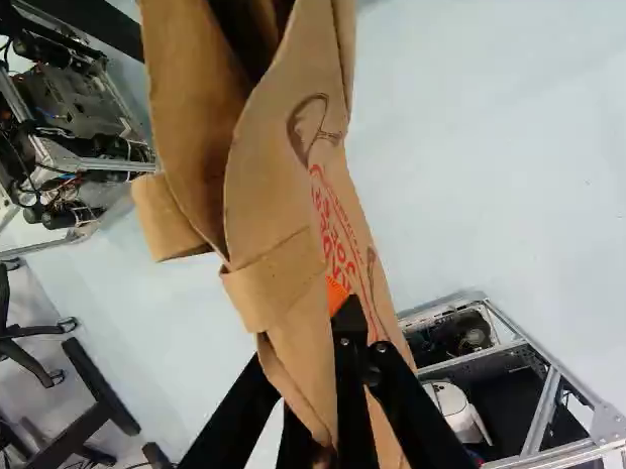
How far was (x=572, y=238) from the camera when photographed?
2.406 ft

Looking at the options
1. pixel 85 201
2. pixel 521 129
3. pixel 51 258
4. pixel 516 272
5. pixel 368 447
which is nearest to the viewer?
pixel 368 447

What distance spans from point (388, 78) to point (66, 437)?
1904 mm

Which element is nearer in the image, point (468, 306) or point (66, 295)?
point (468, 306)

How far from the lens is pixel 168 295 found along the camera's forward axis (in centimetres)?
106.4

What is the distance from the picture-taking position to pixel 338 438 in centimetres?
8.5

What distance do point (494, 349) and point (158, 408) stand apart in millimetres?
1557

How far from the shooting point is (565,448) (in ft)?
1.01

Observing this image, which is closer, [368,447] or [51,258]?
[368,447]

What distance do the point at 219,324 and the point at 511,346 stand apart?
3.356 ft

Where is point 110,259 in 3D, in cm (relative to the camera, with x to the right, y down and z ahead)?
(-87.8, 11.1, 108.0)

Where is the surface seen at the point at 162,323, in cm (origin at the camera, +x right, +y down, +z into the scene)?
(-68.1, 40.3, 110.3)

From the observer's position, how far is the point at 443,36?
704 mm

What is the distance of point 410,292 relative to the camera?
867 millimetres

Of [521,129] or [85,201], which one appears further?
[85,201]

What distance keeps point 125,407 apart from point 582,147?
7.389 ft

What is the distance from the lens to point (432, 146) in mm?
765

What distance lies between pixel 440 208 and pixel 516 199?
0.774ft

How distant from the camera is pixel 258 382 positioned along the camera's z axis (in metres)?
0.10

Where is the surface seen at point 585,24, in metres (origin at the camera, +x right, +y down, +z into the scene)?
(0.784, -0.609, 0.626)

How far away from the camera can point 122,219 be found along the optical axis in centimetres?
102.5

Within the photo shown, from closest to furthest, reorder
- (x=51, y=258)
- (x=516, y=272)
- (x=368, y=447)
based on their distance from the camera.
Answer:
(x=368, y=447), (x=516, y=272), (x=51, y=258)

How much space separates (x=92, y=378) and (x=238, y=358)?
786 millimetres
